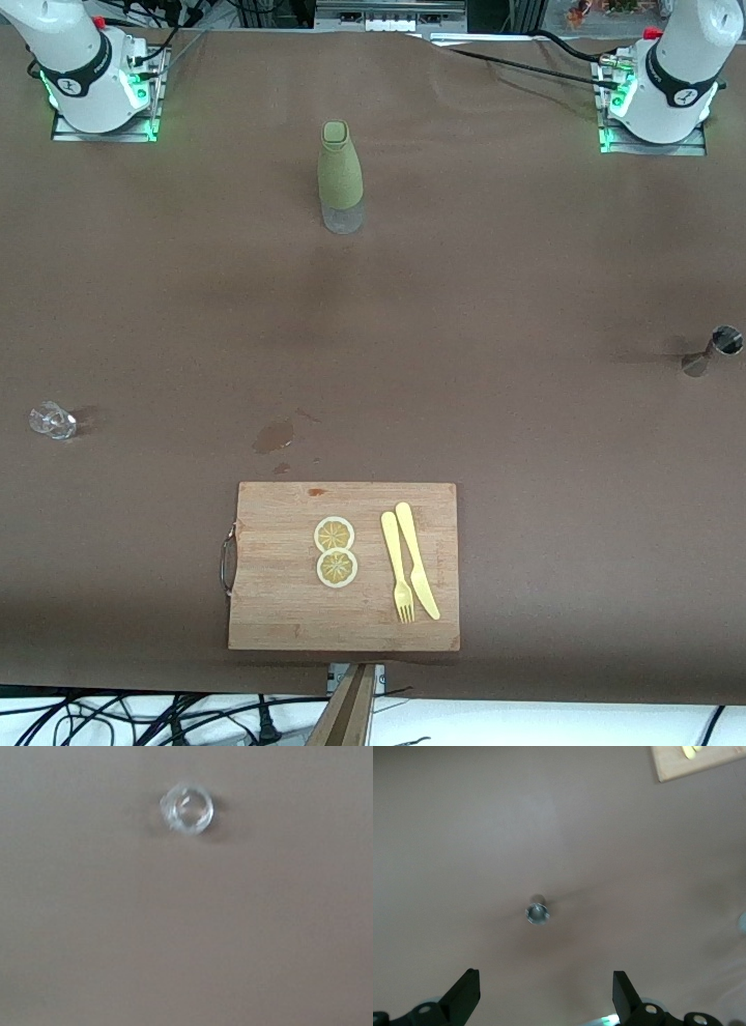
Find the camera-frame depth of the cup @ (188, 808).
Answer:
Around 24.0 inches.
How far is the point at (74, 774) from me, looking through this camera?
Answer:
24.3 inches.
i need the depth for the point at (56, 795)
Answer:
I'd estimate 24.5 inches.
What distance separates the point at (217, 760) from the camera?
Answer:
Its depth is about 23.5 inches.
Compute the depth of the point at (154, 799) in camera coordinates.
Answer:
It's 24.1 inches away.
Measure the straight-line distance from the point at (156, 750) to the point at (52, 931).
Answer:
I'd say 9.3 inches.
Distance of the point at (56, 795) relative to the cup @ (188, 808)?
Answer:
About 5.7 inches, straight-line.
